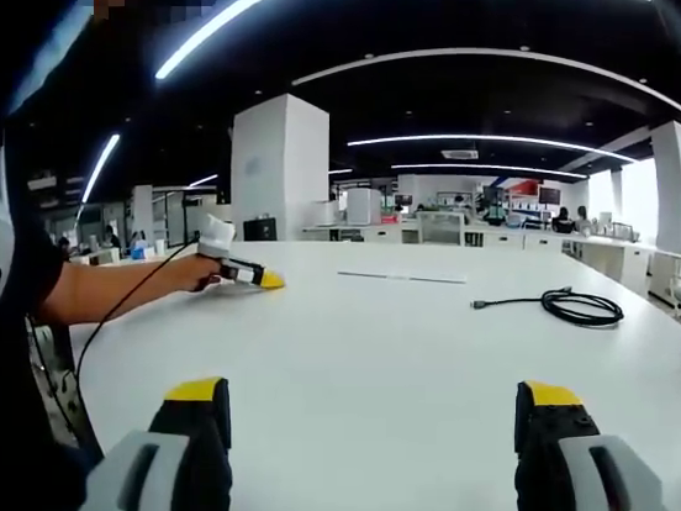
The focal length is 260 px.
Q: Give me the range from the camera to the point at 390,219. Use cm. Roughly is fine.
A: roughly 331 centimetres
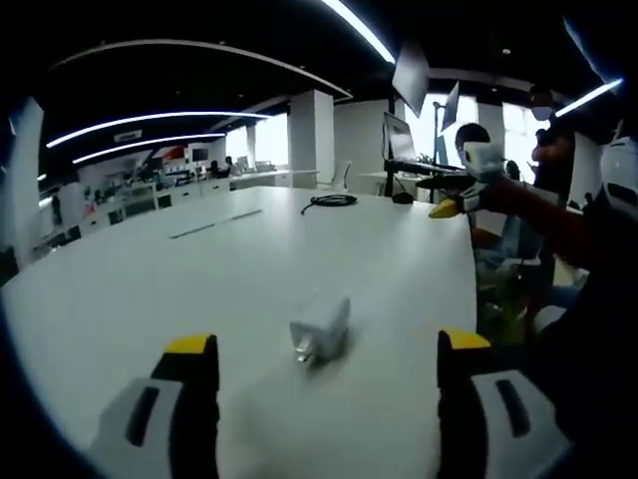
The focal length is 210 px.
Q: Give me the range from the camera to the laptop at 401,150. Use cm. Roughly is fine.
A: roughly 91 centimetres
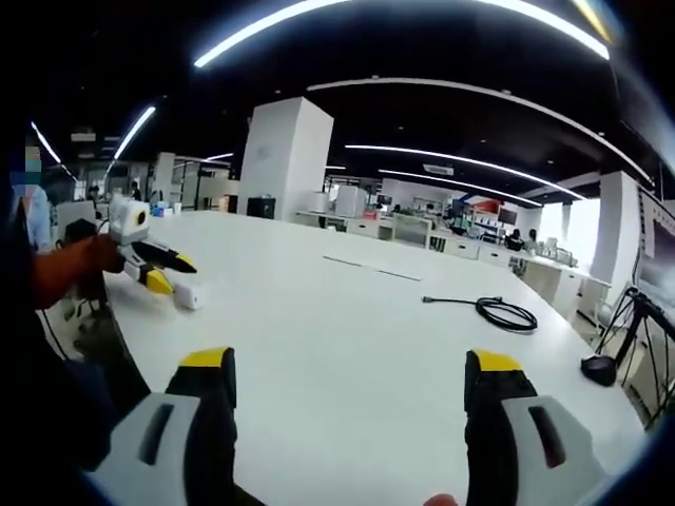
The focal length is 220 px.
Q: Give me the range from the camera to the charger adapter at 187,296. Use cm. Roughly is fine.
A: roughly 25 centimetres
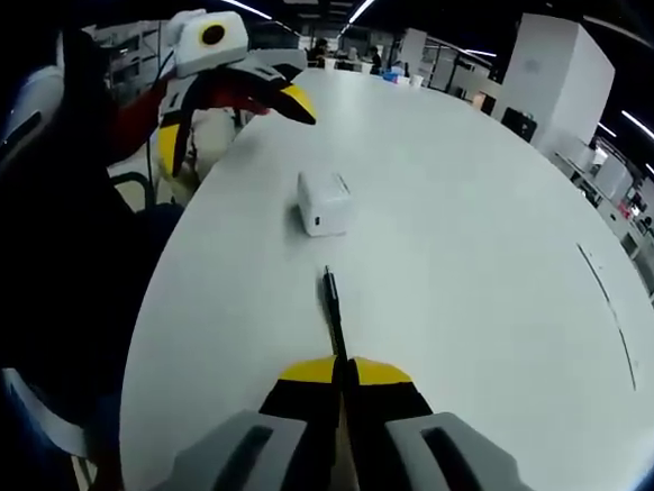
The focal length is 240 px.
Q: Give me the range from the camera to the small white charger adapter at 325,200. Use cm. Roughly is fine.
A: roughly 16 centimetres
